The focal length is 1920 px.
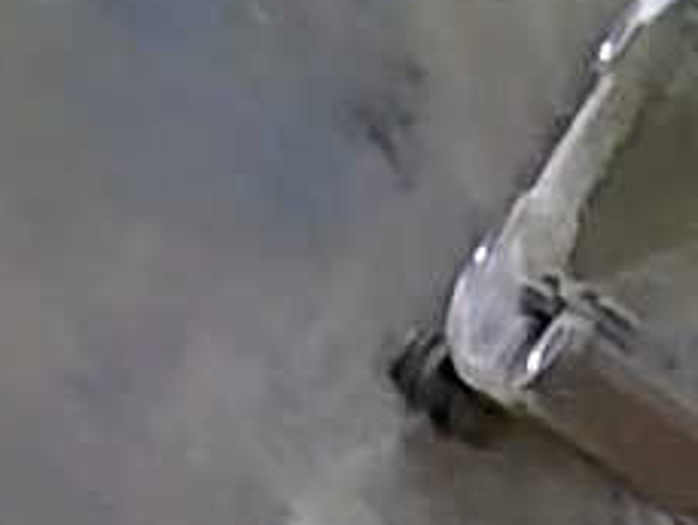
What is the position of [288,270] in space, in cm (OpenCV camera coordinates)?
(-1.9, 0.2, 59.8)

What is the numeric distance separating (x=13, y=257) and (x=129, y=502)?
0.086 metres

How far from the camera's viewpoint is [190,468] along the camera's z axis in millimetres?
576

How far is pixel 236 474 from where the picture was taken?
57.5cm

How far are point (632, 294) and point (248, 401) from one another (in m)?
0.123

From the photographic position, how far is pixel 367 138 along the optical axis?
613 mm

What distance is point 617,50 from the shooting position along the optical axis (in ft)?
1.966

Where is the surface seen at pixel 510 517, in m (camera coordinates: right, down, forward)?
(0.048, 0.076, 0.570)

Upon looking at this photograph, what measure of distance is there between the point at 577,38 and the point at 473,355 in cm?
13.6

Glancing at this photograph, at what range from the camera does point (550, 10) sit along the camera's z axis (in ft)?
2.068

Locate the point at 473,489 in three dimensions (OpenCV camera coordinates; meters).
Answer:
(0.037, 0.068, 0.574)

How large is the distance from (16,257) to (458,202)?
0.138 meters

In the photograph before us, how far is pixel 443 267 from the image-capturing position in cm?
59.7

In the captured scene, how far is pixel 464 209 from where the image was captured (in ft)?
1.983

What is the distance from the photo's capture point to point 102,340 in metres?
0.591

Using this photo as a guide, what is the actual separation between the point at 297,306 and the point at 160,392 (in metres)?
0.049

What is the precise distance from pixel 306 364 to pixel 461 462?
0.056 meters

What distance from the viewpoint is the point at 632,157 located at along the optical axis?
610mm
